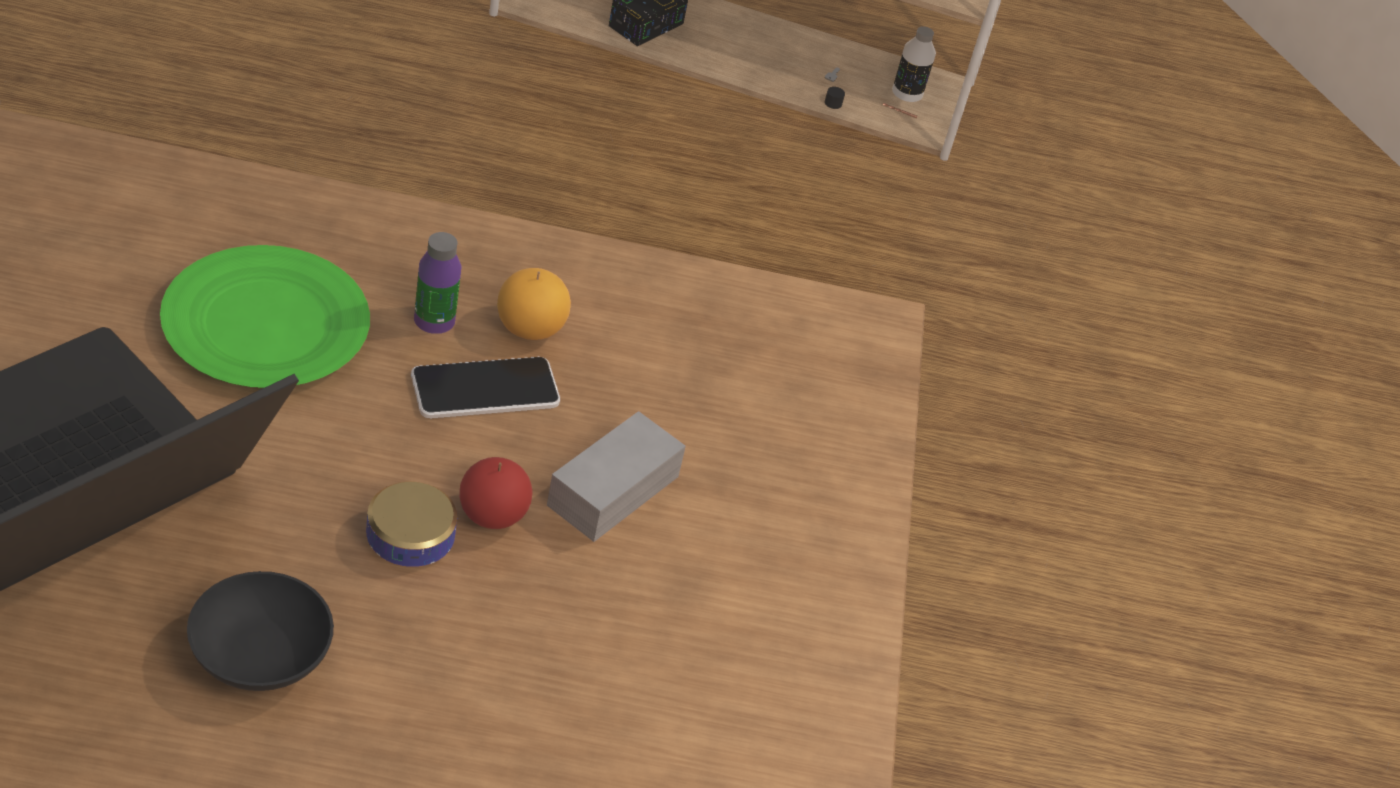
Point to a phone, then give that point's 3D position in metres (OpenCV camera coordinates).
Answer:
[484,387], at (-0.223, -0.007, 2.136)

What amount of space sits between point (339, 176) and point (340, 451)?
134.2 cm

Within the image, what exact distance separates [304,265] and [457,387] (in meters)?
0.233

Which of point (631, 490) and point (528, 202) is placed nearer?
point (631, 490)

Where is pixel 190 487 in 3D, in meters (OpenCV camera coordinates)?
(-0.482, 0.088, 1.954)

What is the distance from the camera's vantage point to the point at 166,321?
83.33 inches

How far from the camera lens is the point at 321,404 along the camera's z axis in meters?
2.092

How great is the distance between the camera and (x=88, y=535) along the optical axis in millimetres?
1882

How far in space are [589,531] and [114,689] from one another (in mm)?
473

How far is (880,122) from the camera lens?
3.637 meters

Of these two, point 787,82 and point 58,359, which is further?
point 787,82

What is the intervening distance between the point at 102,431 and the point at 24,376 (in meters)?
0.107

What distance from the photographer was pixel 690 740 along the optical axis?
1.879 meters

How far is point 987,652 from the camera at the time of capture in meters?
2.845

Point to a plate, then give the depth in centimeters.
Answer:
(264,315), 216.1 centimeters

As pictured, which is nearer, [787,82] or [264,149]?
[264,149]

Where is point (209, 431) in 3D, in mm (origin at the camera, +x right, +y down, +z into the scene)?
(-429, 33, 1805)

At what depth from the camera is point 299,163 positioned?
3.318 meters

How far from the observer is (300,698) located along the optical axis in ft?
6.038
